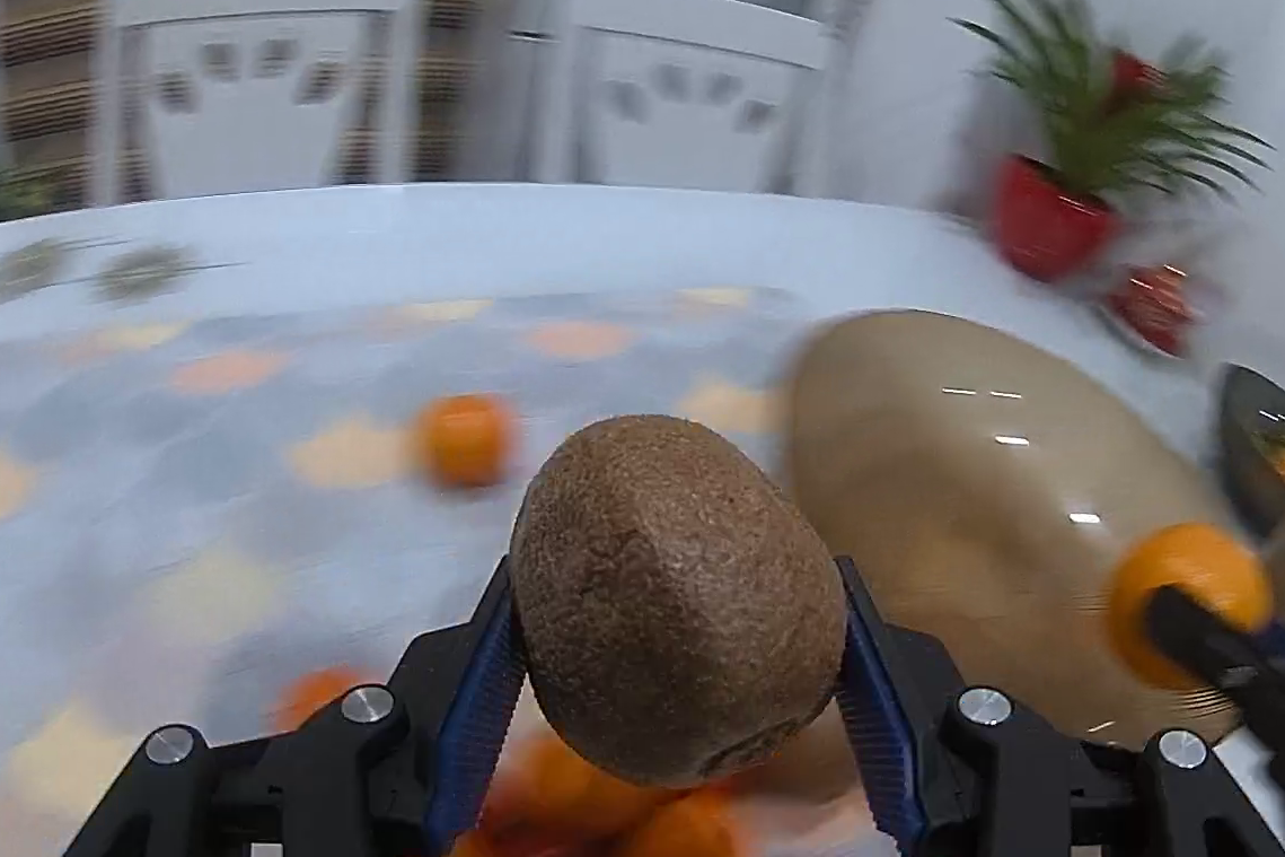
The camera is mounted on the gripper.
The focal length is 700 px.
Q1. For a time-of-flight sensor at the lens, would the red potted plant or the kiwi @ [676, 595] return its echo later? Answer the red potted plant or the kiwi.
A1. The red potted plant.

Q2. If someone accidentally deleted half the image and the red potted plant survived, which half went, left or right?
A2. Left.

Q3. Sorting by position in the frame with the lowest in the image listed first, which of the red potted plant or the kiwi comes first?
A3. The kiwi.

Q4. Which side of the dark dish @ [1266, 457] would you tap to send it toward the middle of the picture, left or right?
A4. Right.

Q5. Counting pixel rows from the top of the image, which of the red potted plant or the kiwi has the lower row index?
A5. The red potted plant.

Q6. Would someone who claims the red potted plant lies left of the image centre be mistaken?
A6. Yes.

